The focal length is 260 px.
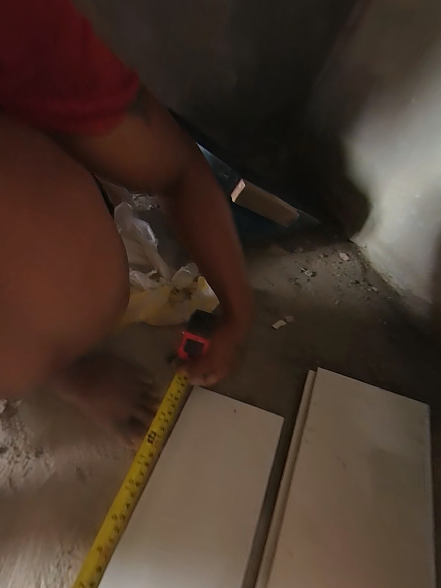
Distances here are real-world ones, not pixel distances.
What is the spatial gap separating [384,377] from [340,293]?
18.4 cm

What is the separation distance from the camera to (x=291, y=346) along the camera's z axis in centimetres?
46.2

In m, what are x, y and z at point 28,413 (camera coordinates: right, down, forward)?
(-0.309, 0.192, 0.420)

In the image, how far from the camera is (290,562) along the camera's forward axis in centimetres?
27.3

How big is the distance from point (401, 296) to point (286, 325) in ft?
0.769

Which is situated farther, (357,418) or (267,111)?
(267,111)

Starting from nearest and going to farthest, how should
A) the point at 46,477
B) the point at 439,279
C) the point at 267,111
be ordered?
the point at 46,477 < the point at 439,279 < the point at 267,111

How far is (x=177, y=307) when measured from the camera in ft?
1.686

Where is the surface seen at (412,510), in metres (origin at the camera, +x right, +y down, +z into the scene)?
(0.207, 0.234, 0.283)

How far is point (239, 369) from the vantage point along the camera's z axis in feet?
1.420

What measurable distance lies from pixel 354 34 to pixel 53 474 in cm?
88.4

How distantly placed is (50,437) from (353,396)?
17.66 inches

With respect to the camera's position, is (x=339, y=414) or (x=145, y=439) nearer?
(x=145, y=439)

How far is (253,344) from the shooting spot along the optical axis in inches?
18.33

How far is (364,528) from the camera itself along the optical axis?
11.04 inches

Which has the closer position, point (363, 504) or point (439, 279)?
point (363, 504)

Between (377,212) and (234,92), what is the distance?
655 millimetres

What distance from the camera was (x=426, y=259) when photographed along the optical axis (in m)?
0.443

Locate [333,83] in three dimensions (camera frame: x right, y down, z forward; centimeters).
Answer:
(27.8, -52.0, 64.7)

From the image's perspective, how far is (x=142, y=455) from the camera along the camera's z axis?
310 millimetres

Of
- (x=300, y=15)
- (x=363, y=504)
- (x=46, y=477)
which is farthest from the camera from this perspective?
(x=300, y=15)

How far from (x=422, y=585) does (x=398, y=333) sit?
0.313 metres

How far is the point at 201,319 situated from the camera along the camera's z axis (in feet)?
1.212
